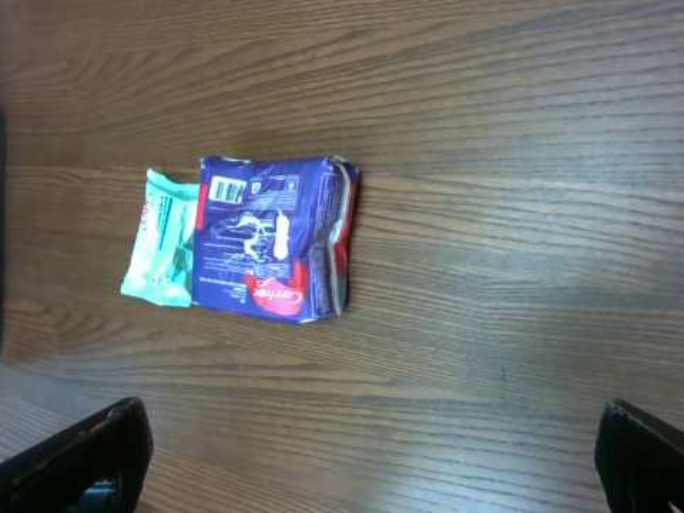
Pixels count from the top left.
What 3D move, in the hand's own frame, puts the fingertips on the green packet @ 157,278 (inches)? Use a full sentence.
Move 7.8 inches to the left, 5.0 inches down and 12.0 inches forward.
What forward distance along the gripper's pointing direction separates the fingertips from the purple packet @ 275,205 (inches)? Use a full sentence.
In the pointing direction, the distance still to close between the jaws and the purple packet @ 275,205 is 10.2 inches.
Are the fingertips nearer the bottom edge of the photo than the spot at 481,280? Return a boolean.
True.
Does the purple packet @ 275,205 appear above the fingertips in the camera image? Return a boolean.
True.
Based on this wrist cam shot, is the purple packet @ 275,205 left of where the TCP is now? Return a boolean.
true
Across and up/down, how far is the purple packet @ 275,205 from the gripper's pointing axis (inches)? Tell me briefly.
Shift 2.9 inches to the left and 1.6 inches down.
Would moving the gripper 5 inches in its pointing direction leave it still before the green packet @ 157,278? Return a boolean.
true
